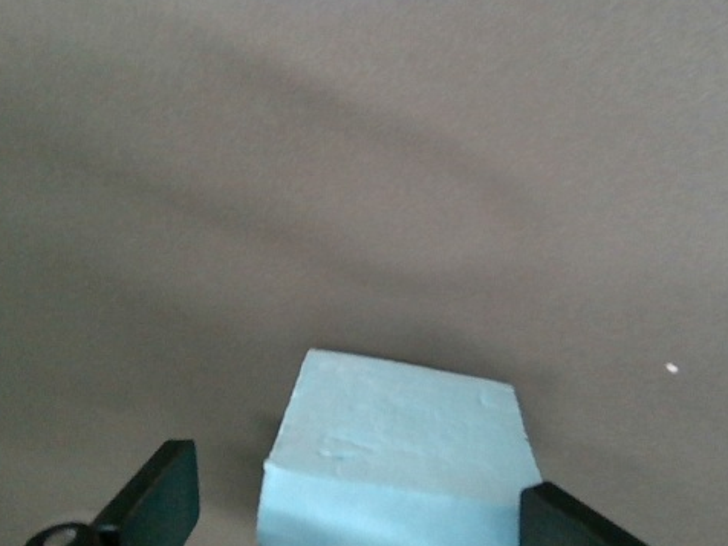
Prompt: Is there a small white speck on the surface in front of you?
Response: Yes, there is a small white speck on the right side of the surface.

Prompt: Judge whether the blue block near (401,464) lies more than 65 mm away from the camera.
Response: yes

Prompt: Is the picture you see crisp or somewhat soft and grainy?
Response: Somewhat soft and grainy

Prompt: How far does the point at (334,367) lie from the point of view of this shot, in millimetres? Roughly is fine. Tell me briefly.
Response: Estimated at 170 mm.

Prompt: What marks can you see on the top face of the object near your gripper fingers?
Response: Faint dents and creases

